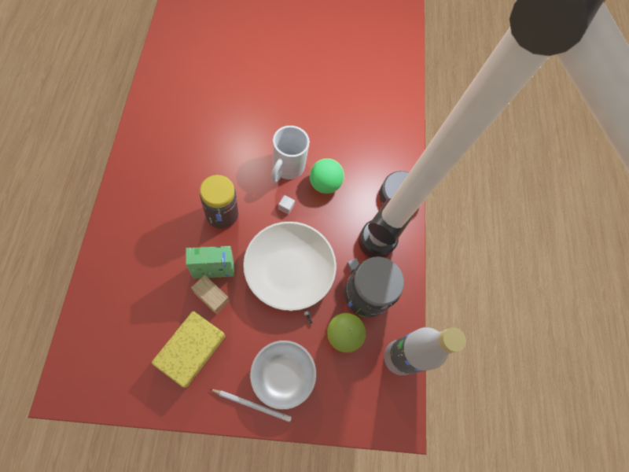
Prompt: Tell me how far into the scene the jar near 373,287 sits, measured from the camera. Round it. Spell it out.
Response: Seventy centimetres

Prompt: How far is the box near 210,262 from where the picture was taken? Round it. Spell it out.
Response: Seventy centimetres

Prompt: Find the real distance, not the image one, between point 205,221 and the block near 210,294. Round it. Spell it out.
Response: Sixteen centimetres

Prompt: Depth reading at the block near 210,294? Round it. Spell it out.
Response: Seventy-three centimetres

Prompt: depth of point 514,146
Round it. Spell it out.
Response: One hundred eighty centimetres

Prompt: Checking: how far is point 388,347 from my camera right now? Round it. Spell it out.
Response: Seventy-five centimetres

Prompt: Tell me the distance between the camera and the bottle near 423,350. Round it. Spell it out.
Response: Sixty centimetres

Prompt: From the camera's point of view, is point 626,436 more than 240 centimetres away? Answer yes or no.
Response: No

